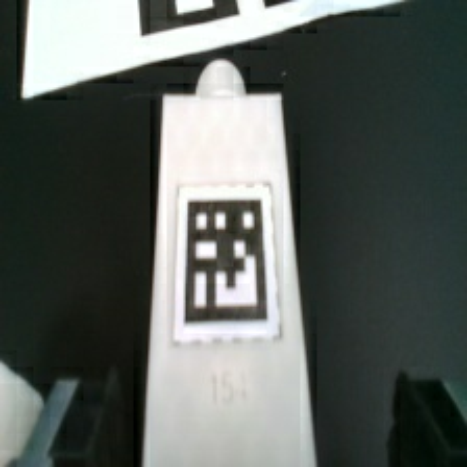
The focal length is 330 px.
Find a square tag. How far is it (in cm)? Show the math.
Location: (226, 286)
Edges: (176, 263), (274, 263)
Size in pixels = 274 − 176 = 98 px
Physical size ≈ 2.4 cm
Depth = focal length × physical size / size in pixels = 330 × 2.4 / 98 = 8.1 cm
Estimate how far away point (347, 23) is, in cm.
16.4
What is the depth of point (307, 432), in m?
0.068
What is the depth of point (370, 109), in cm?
14.7
